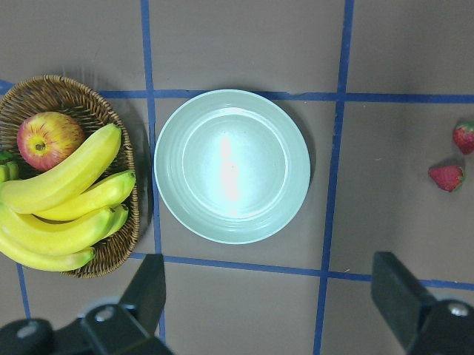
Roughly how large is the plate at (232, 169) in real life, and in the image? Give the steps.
Real span ≈ 19.7 cm
Opposite edges: (154, 166), (309, 166)
Span in pixels = 309 - 154 = 155 px
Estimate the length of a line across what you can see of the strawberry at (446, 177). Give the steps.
Real span ≈ 2.9 cm
Opposite edges: (445, 165), (448, 190)
Span in pixels = √((448 - 445)² + (190 - 165)²) = 25 px
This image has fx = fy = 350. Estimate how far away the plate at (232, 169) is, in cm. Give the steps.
Distance = focal length × real span / span in pixels = 350 × 19.7 / 155 = 44.5 cm
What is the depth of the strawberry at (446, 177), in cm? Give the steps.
Distance = focal length × real span / span in pixels = 350 × 2.9 / 25 = 40.6 cm
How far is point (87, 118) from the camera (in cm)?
45.9
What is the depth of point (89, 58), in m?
0.45
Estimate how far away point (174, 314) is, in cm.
53.4
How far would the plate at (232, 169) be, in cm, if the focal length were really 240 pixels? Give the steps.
Distance = focal length × real span / span in pixels = 240 × 19.7 / 155 = 30.5 cm
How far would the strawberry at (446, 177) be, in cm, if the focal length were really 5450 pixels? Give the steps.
Distance = focal length × real span / span in pixels = 5450 × 2.9 / 25 = 632.2 cm
